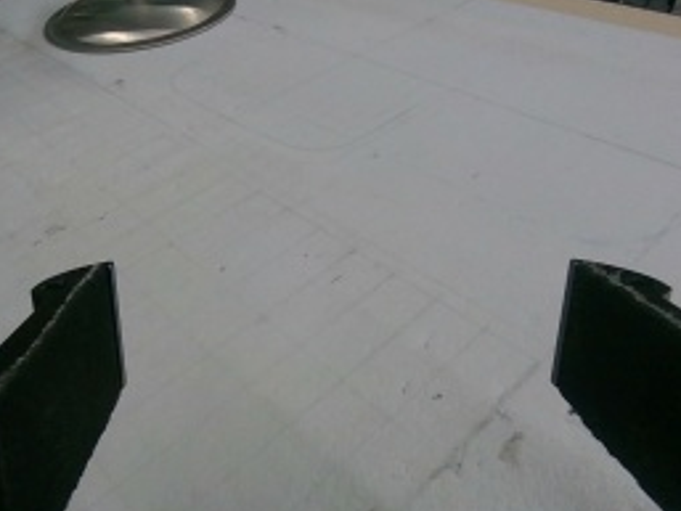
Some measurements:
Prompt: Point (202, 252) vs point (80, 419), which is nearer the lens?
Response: Point (80, 419).

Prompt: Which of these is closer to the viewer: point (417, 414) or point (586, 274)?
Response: Point (586, 274).

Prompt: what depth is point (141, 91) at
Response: 338 mm.

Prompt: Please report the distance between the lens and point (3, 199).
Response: 259 mm.

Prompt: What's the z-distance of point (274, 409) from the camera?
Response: 173 mm.

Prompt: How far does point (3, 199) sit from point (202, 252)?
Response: 112 mm.

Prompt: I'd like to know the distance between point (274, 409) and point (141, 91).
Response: 242 mm.

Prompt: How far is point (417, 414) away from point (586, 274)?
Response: 87 mm.

